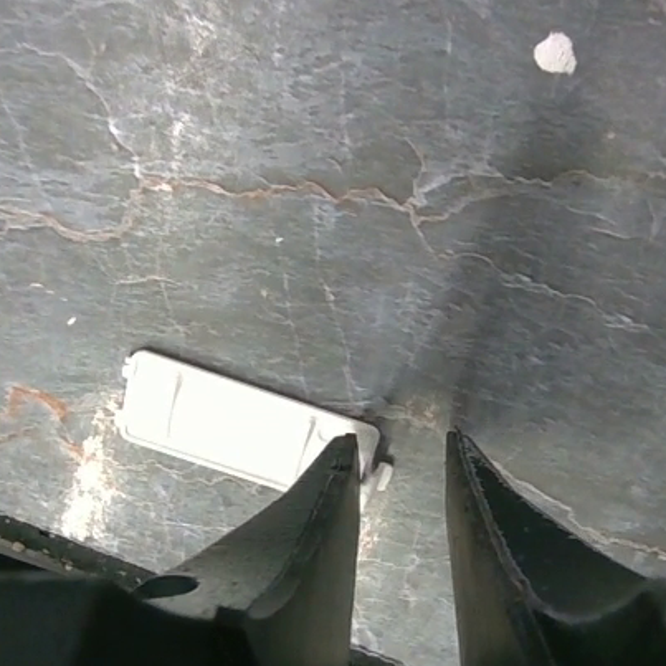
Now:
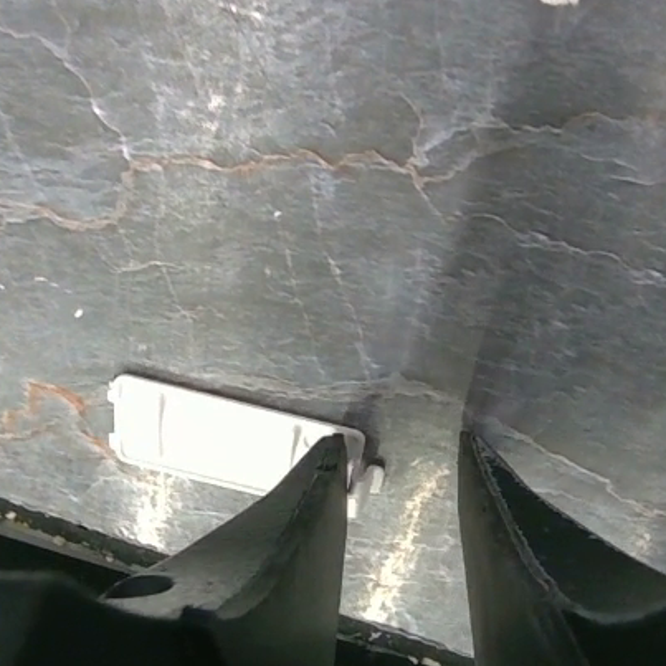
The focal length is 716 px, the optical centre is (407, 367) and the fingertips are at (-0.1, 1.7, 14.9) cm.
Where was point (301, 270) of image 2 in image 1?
[297, 294]
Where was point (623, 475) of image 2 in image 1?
[584, 503]
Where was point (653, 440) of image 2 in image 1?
[613, 472]
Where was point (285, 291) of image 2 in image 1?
[278, 313]
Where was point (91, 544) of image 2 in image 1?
[51, 552]
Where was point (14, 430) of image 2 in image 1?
out of view
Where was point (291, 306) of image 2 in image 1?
[283, 327]
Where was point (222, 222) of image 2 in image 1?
[224, 243]
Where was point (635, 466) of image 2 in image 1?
[595, 496]
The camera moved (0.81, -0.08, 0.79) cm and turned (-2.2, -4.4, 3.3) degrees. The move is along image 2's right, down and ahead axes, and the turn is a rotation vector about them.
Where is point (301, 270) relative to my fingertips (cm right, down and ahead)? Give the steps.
In image 1: (297, 294)
Lens distortion: small
With the camera's turn undone = (297, 294) rotated by (2.2, 4.4, -3.3) degrees = (348, 272)
Shift in x = 348 - 301 = 47 px
Pixels from centre = 348 - 407 = -59 px
Depth = (focal length * move right - pixels from centre * move ahead) / shift = (716 * 0.81 - (-59) * 0.79) / 47 = (579.96 - (-46.61)) / 47 = 626.57 / 47 = 13.3 cm
Right of the camera = (x - centre x) * depth / focal length = (301 - 407) * 13.3 / 716 = -2.0 cm
Down from the camera = (y - centre y) * depth / focal length = (270 - 367) * 13.3 / 716 = -1.8 cm
From the fingertips = (right, down, depth) - fingertips = (-2.0, -1.8, 13.3) - (-0.1, 1.7, 14.9) = (-1.9, -3.5, -1.6) cm
Would the fingertips close on that exact spot? no
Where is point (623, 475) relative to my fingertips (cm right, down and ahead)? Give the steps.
In image 1: (584, 503)
Lens distortion: small
With the camera's turn undone = (584, 503) rotated by (2.2, 4.4, -3.3) degrees = (649, 465)
Shift in x = 649 - 623 = 26 px
Pixels from centre = 649 - 407 = 242 px
Depth = (focal length * move right - pixels from centre * move ahead) / shift = (716 * 0.81 - 242 * 0.79) / 26 = (579.96 - 191.18) / 26 = 388.78 / 26 = 15.0 cm
Right of the camera = (x - centre x) * depth / focal length = (623 - 407) * 15.0 / 716 = 4.5 cm
Down from the camera = (y - centre y) * depth / focal length = (475 - 367) * 15.0 / 716 = 2.3 cm
From the fingertips = (right, down, depth) - fingertips = (4.5, 2.3, 15.0) - (-0.1, 1.7, 14.9) = (4.6, 0.6, 0.1) cm
Would the fingertips close on that exact spot? maybe
